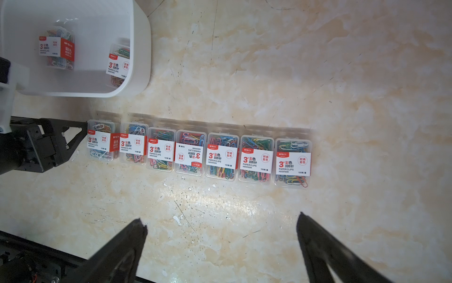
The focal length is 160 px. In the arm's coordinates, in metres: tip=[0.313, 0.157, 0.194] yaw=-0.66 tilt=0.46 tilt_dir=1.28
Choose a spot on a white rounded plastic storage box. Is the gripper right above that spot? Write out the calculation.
White rounded plastic storage box: pixel (104, 22)
Spot straight below the gripper: (239, 168)
Error right in the picture ≈ -0.254 m
Error up in the picture ≈ 0.243 m
Picture right, in the arm's axes = (cos(yaw), sin(yaw)) = (cos(-0.66), sin(-0.66)) = (0.790, -0.613)
Picture up, in the arm's axes = (-sin(yaw), cos(yaw)) = (0.613, 0.790)
Move = error right * picture right + error up * picture up = -0.254 * (0.790, -0.613) + 0.243 * (0.613, 0.790) = (-0.052, 0.348) m
Target = tip + move = (0.313, 0.157) + (-0.052, 0.348) = (0.261, 0.505) m
Length of the move = sqrt((-0.052)^2 + 0.348^2) = 0.352 m
Lined up (within 0.02 m)? 0.352 >= 0.02, so no
